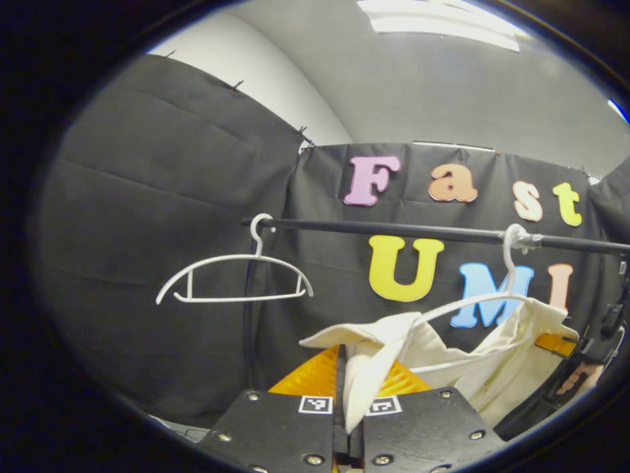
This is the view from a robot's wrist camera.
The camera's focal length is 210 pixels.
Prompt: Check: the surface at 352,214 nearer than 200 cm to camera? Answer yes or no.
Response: Yes.

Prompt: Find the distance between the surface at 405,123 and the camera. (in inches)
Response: The camera is 80.7 in from the surface at 405,123.

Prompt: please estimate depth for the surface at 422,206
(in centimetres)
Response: 85.3 cm.

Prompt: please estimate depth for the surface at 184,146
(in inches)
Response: Depth: 28.2 in.

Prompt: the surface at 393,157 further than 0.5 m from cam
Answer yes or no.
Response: Yes.

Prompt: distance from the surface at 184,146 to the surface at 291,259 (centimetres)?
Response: Straight line: 82.1 cm.

